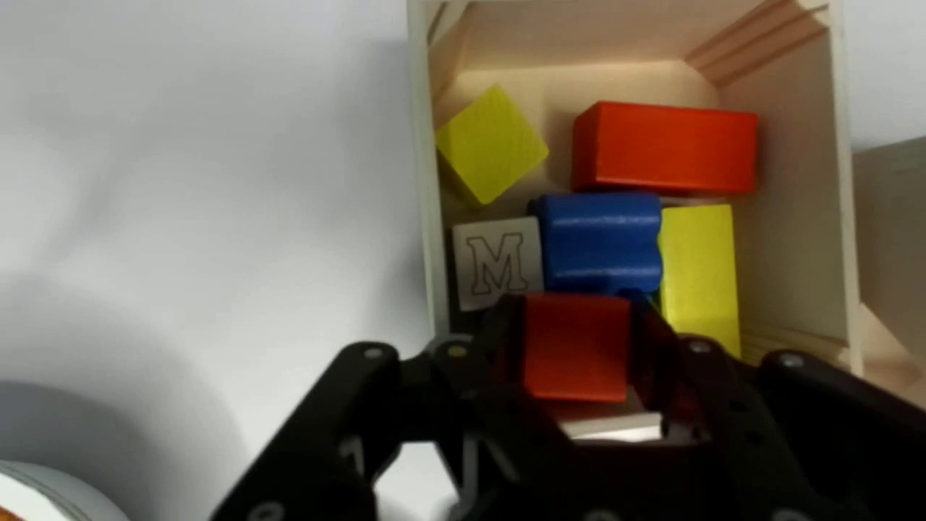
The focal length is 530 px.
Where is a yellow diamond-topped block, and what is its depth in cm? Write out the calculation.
Position in the image: (491, 145)
Opposite edges: (446, 180), (525, 117)
Span in the image = sqrt((525 - 446)^2 + (180 - 117)^2) = 101 px
True span: about 3.6 cm
Depth = focal length * true span / span in the image = 530 * 3.6 / 101 = 18.9 cm
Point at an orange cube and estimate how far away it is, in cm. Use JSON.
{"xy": [576, 346], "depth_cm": 15.5}
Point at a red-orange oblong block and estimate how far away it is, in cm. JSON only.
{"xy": [666, 148], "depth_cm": 19.0}
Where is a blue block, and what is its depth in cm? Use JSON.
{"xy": [600, 242], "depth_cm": 18.6}
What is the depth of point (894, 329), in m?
0.164
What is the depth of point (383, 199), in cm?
21.0
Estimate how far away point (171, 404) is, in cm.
20.2
